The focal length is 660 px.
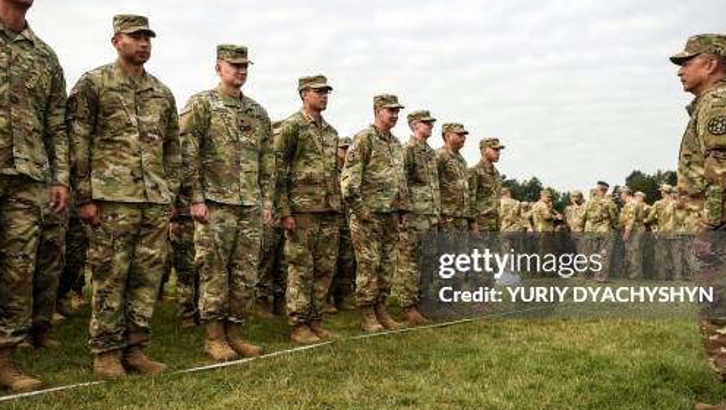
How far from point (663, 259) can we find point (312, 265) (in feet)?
47.8

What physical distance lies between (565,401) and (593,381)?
2.03ft

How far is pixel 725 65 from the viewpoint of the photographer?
4.44m

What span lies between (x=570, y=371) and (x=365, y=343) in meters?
2.04

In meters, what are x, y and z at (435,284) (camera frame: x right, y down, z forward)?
(1.12, 1.24, 10.26)

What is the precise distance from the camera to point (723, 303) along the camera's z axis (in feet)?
13.9

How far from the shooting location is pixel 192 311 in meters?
7.93

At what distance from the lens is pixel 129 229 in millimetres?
5072

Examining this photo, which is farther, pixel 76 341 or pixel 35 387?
pixel 76 341

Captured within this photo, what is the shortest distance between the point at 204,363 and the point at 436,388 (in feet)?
6.65

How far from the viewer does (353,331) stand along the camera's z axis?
25.3 feet

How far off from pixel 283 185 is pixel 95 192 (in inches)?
102

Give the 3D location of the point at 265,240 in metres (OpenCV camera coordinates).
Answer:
(-1.40, 0.52, 9.43)

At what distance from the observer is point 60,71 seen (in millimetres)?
5011

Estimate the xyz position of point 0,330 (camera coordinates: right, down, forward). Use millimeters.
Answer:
(-2522, 871, 4508)

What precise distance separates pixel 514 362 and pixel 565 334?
1.90 meters

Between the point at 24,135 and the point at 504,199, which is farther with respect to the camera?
the point at 504,199

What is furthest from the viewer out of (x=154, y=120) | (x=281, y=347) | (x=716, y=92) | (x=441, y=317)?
(x=441, y=317)

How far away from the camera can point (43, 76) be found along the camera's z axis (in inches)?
188

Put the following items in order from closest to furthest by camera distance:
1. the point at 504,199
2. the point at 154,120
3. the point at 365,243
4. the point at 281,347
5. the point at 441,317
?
the point at 154,120, the point at 281,347, the point at 365,243, the point at 441,317, the point at 504,199

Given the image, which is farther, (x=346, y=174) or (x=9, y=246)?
(x=346, y=174)

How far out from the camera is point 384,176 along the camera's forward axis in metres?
8.16

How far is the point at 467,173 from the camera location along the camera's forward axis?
37.4 ft
